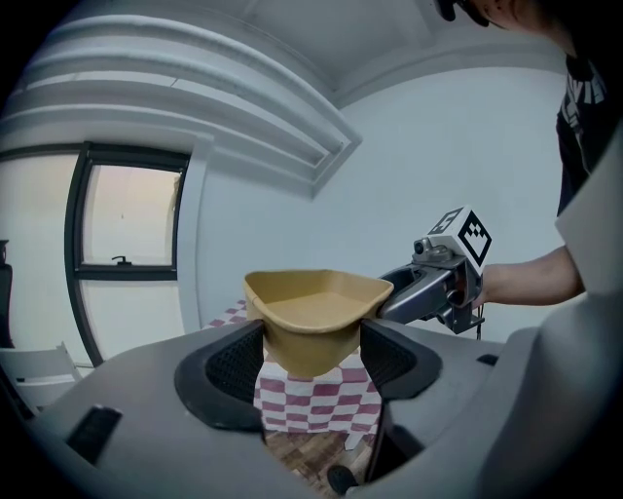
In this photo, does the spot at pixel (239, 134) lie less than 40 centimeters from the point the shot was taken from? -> no
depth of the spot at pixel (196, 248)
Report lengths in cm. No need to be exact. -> 75 centimeters
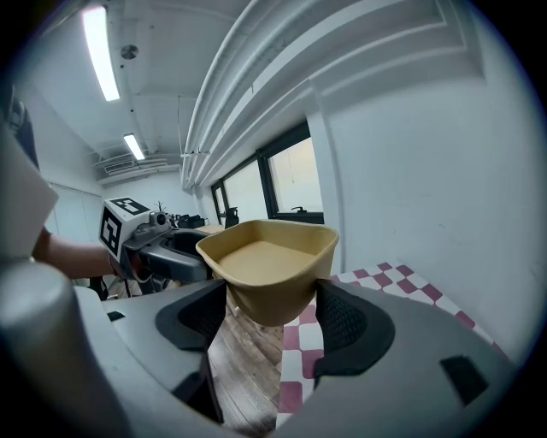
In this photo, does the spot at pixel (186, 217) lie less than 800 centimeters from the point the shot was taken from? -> yes
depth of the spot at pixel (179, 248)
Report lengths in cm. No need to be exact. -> 19 centimeters
